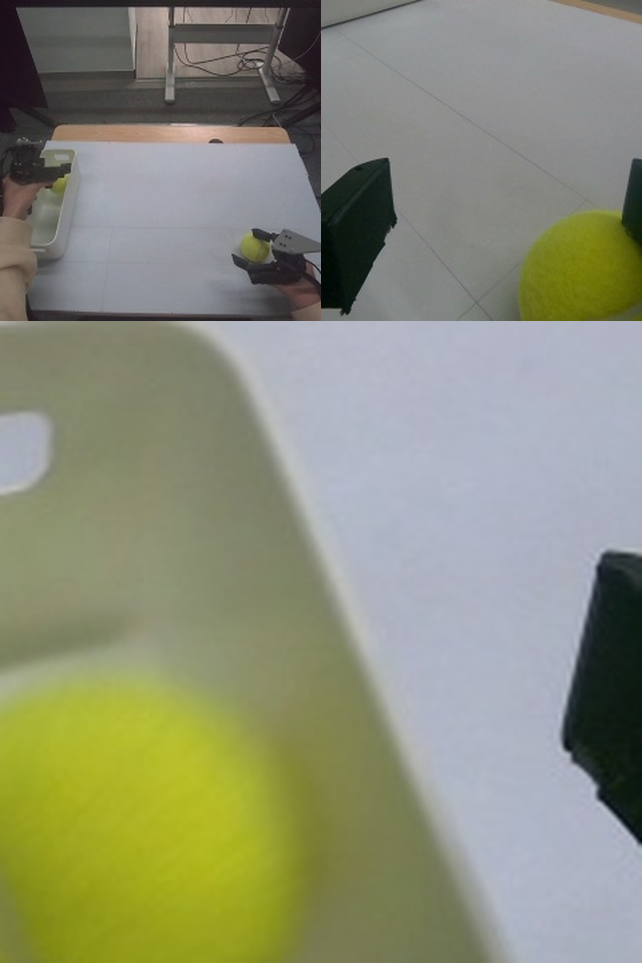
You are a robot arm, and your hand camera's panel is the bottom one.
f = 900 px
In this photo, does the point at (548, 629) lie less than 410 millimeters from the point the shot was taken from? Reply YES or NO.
YES
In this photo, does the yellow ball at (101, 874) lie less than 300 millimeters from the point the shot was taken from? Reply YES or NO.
YES
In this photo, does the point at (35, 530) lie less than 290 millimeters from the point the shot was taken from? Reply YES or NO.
YES
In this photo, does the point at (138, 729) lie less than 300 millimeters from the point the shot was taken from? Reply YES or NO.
YES
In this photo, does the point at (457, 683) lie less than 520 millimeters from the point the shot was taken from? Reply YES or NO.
YES
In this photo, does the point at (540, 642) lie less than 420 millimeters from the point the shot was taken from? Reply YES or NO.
YES
